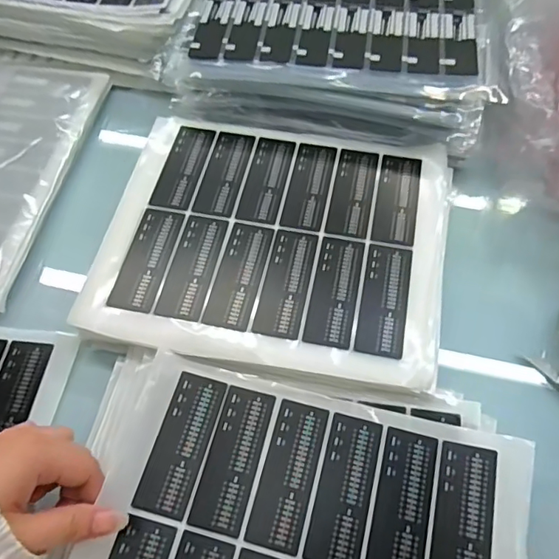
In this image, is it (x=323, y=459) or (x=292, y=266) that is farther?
(x=292, y=266)

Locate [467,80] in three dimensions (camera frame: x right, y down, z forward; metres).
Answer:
(0.160, -0.170, 0.415)

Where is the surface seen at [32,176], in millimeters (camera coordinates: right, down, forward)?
(-230, -96, 477)

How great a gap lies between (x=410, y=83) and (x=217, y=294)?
0.24m

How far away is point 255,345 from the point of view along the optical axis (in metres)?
0.38

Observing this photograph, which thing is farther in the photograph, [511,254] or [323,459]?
[511,254]

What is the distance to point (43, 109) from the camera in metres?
0.52

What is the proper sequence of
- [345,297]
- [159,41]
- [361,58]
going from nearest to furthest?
[345,297] < [361,58] < [159,41]

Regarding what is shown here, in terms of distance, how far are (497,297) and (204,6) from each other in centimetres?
41.3

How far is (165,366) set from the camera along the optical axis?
0.38 metres

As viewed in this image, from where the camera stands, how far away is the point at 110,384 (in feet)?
1.30

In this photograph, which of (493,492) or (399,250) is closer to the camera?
(493,492)

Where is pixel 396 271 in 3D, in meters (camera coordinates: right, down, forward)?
(0.093, -0.007, 0.400)

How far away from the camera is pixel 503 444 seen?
0.34m

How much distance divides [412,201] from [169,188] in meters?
0.21

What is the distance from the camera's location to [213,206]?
1.433 ft

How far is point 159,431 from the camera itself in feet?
1.20

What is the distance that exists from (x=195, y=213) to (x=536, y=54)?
34.4 cm

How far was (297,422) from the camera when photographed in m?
0.36

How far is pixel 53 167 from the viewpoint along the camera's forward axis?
48.7 cm

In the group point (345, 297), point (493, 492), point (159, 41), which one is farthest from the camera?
point (159, 41)

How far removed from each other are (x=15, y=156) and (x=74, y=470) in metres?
0.32

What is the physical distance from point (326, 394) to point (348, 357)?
33mm
